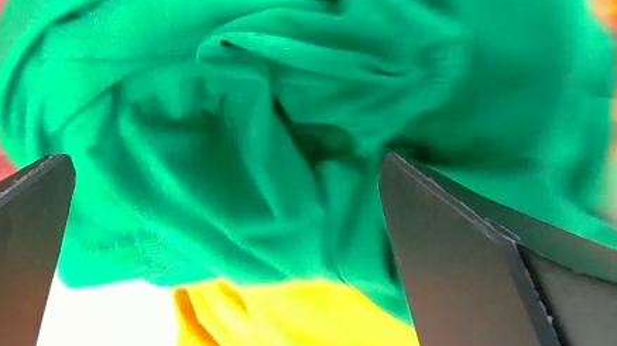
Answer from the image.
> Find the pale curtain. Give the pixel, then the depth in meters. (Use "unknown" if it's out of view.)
unknown
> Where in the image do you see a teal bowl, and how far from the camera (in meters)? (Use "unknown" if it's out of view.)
unknown
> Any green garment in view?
Yes
